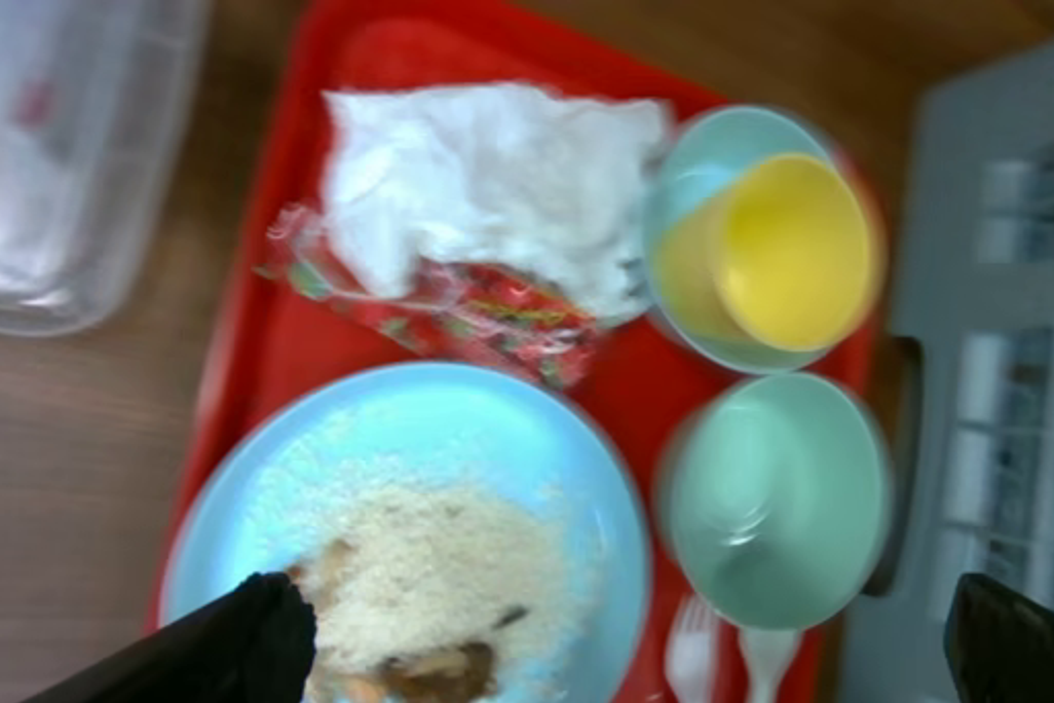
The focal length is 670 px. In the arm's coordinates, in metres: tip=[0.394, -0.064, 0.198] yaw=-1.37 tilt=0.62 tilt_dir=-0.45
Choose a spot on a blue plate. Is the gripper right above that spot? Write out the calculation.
Blue plate: pixel (434, 422)
Spot straight below the gripper: (434, 462)
Error right in the picture ≈ -0.001 m
Error up in the picture ≈ 0.017 m
Picture right, in the arm's axes = (cos(yaw), sin(yaw)) = (cos(-1.37), sin(-1.37)) = (0.199, -0.980)
Picture up, in the arm's axes = (-sin(yaw), cos(yaw)) = (0.980, 0.199)
Move = error right · picture right + error up · picture up = -0.001 · (0.199, -0.980) + 0.017 · (0.980, 0.199) = (0.016, 0.004) m
Goal = tip + move = (0.394, -0.064) + (0.016, 0.004) = (0.410, -0.060) m
Distance to move = √(0.016² + 0.004²) = 0.016 m
Lined up (within 0.02 m)? 0.016 < 0.02, so yes
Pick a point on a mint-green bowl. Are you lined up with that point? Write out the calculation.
Mint-green bowl: pixel (773, 486)
Spot straight below the gripper: (434, 462)
Error right in the picture ≈ 0.176 m
Error up in the picture ≈ -0.018 m
Picture right, in the arm's axes = (cos(yaw), sin(yaw)) = (cos(-1.37), sin(-1.37)) = (0.199, -0.980)
Picture up, in the arm's axes = (-sin(yaw), cos(yaw)) = (0.980, 0.199)
Move = error right · picture right + error up · picture up = 0.176 · (0.199, -0.980) + (-0.018) · (0.980, 0.199) = (0.017, -0.176) m
Goal = tip + move = (0.394, -0.064) + (0.017, -0.176) = (0.411, -0.240) m
Distance to move = √(0.017² + (-0.176)²) = 0.177 m
Lined up (within 0.02 m)? 0.177 ≥ 0.02, so no
